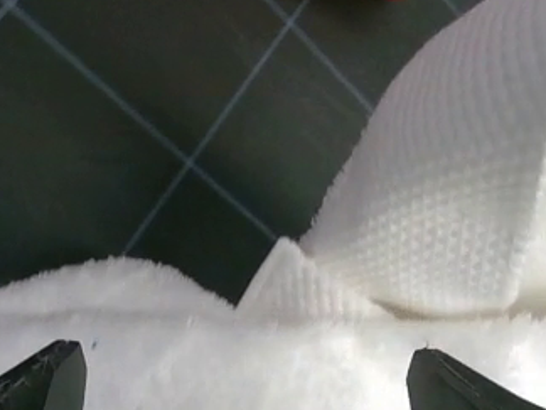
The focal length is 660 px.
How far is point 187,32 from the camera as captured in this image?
34.7 centimetres

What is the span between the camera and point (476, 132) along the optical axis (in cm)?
16.5

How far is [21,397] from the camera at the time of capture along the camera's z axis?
0.346 ft

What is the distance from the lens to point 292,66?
0.378 meters

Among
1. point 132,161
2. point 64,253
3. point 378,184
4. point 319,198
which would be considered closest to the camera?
point 378,184

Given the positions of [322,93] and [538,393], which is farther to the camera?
[322,93]

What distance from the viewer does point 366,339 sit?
0.202 meters

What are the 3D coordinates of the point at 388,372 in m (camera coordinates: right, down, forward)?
(0.035, 0.051, 0.199)

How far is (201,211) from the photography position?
1.109 feet

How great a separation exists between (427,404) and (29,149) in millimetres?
229

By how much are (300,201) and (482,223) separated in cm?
20.2

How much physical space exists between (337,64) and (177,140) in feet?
0.374

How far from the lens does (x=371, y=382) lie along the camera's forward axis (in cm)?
19.8

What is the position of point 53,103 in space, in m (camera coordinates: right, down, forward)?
(-0.101, -0.046, 0.307)

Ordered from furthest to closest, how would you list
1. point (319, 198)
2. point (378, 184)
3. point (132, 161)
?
1. point (319, 198)
2. point (132, 161)
3. point (378, 184)

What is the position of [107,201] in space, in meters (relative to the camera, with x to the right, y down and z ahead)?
(-0.079, -0.001, 0.314)

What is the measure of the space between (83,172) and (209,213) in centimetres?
6.7

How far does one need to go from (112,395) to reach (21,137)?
0.145 metres

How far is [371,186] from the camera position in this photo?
19.4 cm

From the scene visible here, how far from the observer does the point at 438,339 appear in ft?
0.655

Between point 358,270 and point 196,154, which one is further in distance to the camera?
point 196,154

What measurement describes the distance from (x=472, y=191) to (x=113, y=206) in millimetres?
193

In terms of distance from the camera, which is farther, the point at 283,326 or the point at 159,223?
the point at 159,223
